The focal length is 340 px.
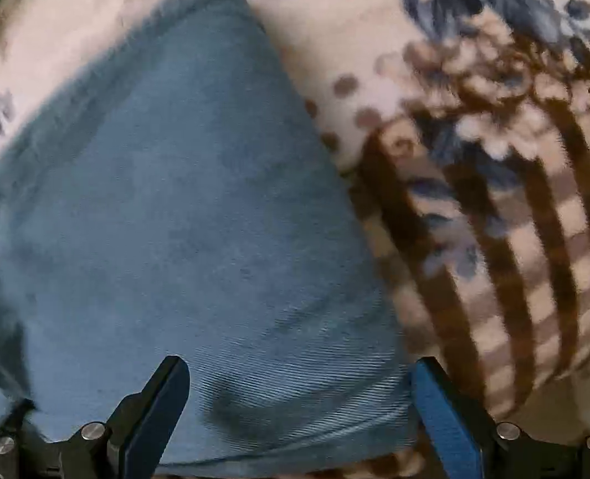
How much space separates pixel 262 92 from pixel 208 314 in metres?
0.09

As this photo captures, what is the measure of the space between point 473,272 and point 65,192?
19.7 centimetres

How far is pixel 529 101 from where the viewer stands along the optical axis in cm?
11.5

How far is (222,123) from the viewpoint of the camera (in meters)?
0.12

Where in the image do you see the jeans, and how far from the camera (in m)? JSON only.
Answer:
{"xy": [168, 237], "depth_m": 0.128}

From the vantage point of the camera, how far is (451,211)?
12.6 cm

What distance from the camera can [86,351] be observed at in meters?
0.14

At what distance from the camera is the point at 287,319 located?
0.373 feet

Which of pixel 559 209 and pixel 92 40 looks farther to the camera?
pixel 92 40

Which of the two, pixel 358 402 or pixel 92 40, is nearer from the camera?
pixel 358 402

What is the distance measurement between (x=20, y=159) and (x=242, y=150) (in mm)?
153

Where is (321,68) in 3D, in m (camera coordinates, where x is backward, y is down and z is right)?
(-0.137, -0.076, 0.011)

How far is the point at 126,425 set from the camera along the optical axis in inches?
2.77

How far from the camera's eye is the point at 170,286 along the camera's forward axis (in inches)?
5.05

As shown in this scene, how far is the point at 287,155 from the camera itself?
115 mm

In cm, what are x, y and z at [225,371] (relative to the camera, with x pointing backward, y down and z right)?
(-12.0, 5.0, -2.7)

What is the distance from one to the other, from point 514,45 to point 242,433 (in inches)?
8.34
